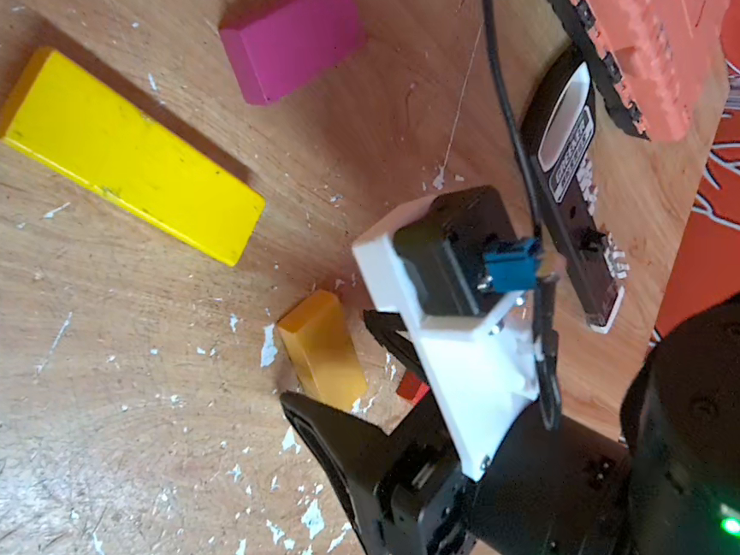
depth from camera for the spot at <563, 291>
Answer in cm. 50.7
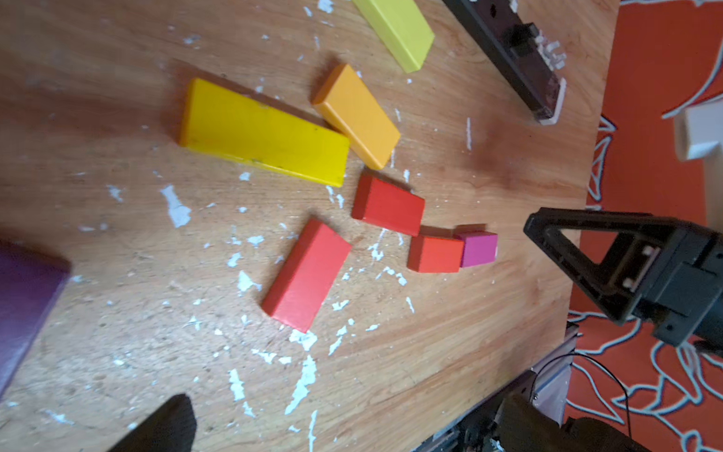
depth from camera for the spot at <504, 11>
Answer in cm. 28.6
